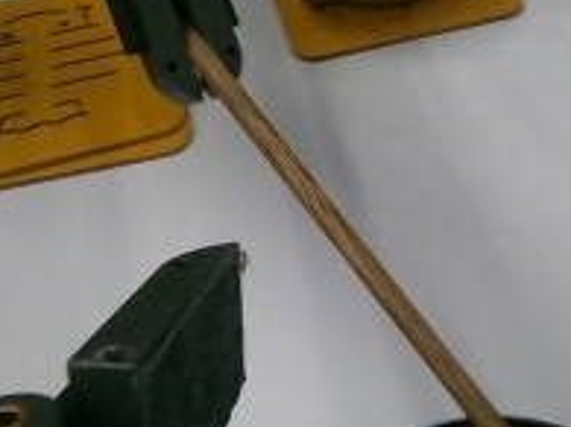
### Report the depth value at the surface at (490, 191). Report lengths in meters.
0.288 meters

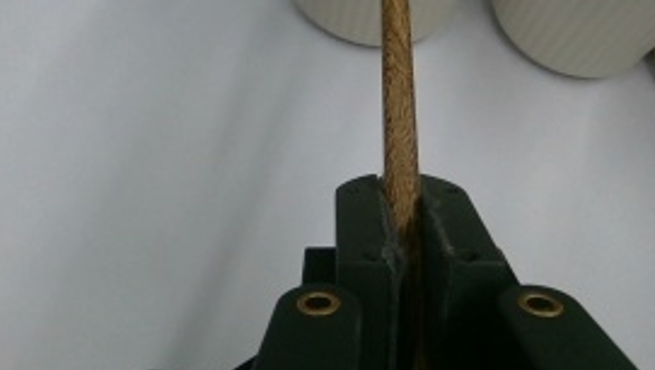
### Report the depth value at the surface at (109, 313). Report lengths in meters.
0.192 meters

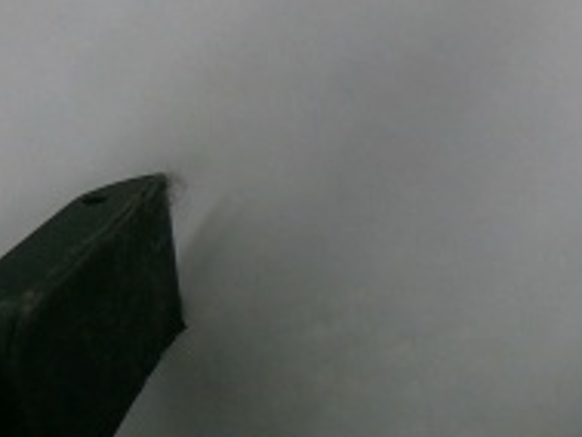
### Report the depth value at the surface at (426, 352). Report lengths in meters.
0.097 meters

